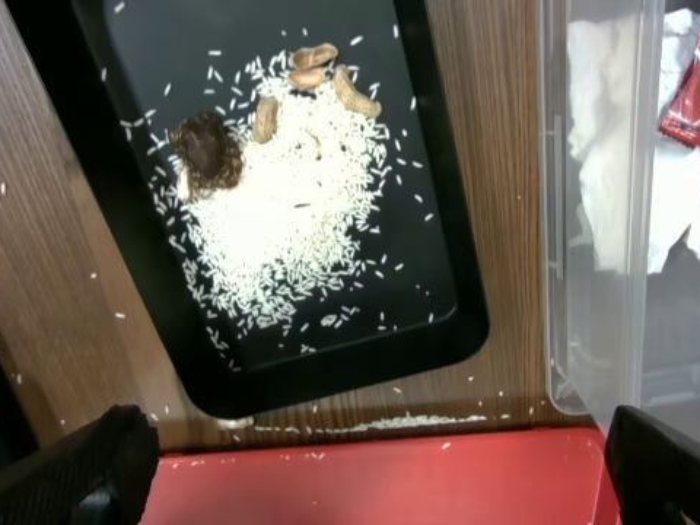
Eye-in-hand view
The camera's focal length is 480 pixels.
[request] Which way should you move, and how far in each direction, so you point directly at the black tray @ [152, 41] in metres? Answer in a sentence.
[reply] Translate 0.125 m left and 0.068 m up.
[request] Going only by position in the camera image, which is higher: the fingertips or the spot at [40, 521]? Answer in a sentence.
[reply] The fingertips are higher in the camera image.
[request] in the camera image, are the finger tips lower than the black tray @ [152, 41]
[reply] Yes.
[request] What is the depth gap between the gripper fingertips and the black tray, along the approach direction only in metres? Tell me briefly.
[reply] About 0.213 m.
